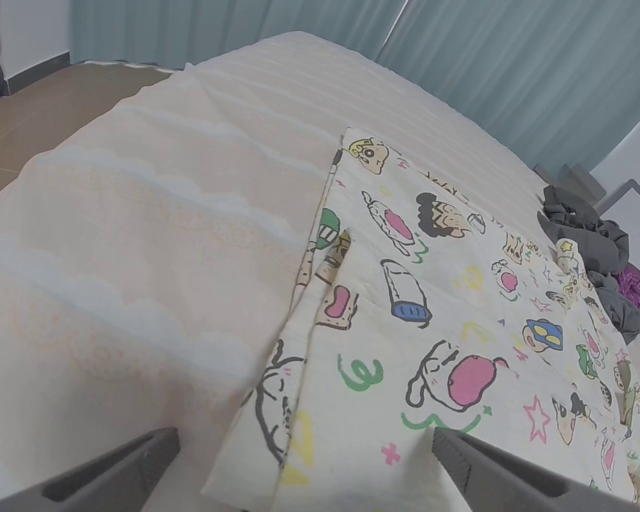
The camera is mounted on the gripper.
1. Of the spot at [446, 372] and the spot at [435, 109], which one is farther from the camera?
spot at [435, 109]
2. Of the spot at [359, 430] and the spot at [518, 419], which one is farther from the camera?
spot at [518, 419]
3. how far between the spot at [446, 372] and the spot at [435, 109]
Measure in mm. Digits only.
860
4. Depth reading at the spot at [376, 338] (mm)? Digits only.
101
